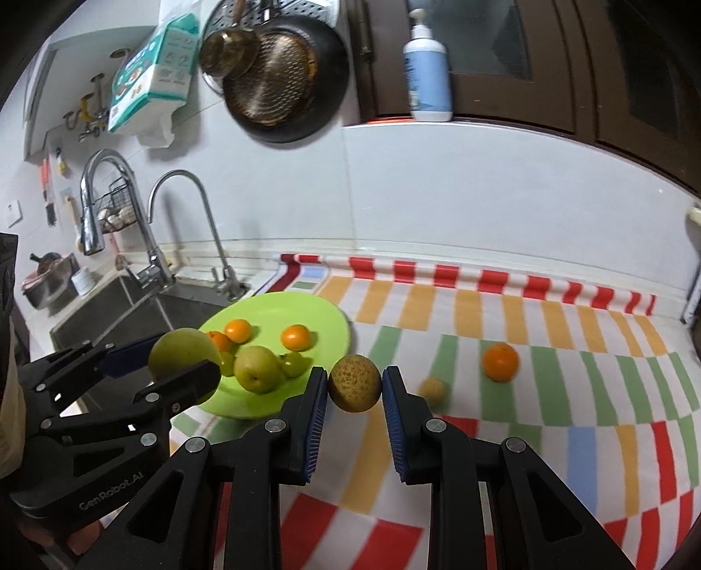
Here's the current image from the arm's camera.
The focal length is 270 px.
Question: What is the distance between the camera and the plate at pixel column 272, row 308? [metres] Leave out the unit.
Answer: 0.384

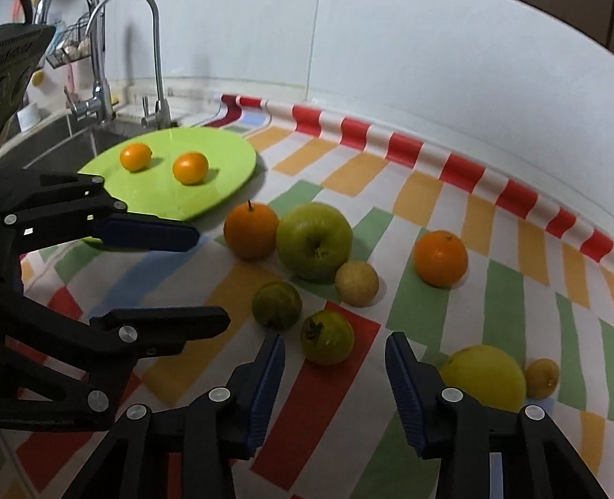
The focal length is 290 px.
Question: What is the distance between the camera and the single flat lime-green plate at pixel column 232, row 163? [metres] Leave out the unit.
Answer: 0.280

